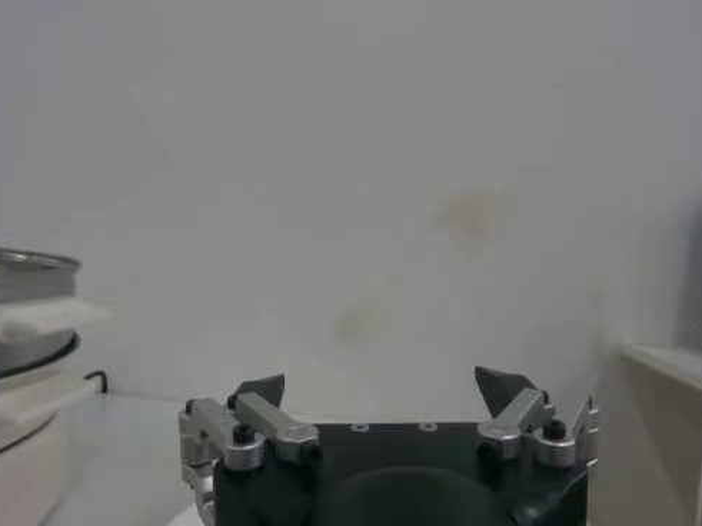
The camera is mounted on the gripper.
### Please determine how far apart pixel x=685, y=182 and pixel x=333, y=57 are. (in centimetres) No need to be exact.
Just about 53 cm.

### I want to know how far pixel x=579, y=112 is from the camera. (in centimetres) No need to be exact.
Roughly 66 cm.

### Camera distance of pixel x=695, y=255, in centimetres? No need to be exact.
Somewhere near 67 cm.

